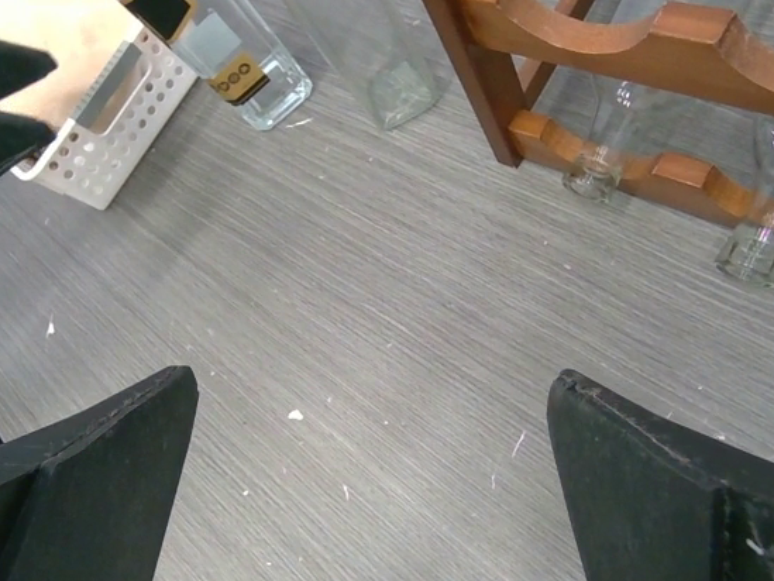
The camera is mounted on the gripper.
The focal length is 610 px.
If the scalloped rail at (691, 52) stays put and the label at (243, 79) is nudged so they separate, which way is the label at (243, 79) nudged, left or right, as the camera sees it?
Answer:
left
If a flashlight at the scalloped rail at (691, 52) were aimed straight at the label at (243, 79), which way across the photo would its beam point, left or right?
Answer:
left
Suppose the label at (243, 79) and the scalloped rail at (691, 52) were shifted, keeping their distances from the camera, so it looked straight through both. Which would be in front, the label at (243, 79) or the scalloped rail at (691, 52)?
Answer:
the scalloped rail
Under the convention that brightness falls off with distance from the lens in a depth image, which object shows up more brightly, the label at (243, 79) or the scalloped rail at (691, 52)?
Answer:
the scalloped rail
